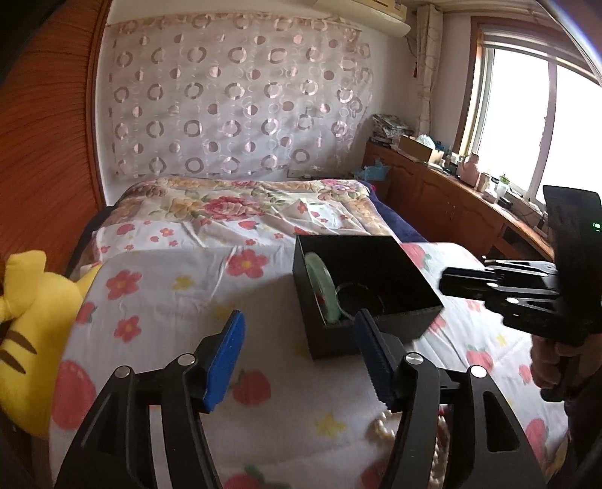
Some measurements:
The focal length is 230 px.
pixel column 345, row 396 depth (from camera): 172 millimeters
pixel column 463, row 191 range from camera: 1163 millimeters
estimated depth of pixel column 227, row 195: 1097 millimeters
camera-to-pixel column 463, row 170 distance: 1314 millimeters
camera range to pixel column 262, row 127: 1693 millimeters
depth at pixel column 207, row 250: 306 millimeters
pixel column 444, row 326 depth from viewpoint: 246 millimeters
